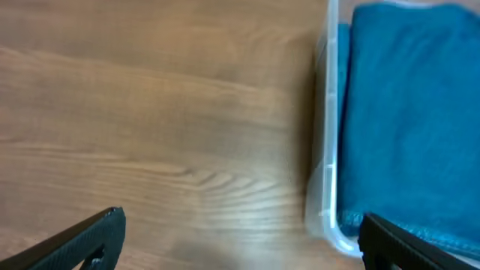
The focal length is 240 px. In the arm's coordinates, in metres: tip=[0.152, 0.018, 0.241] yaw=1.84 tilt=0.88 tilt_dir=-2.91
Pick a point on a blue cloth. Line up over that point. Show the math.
Blue cloth: pixel (409, 164)
Going straight down, the gripper lands at: (229, 237)
Error right in the image ~ 0.187 m
Error up in the image ~ 0.071 m
Image right, in the arm's axes = (cos(yaw), sin(yaw)) = (cos(1.84), sin(1.84)) = (-0.266, 0.964)
Image up, in the arm's axes = (-sin(yaw), cos(yaw)) = (-0.964, -0.266)
Move = error right * image right + error up * image up = 0.187 * (-0.266, 0.964) + 0.071 * (-0.964, -0.266) = (-0.118, 0.161) m
New position = tip + move = (0.152, 0.018) + (-0.118, 0.161) = (0.034, 0.179) m
Length of the move = sqrt((-0.118)**2 + 0.161**2) = 0.200 m
Already lined up (within 0.02 m)? 0.200 >= 0.02, so no
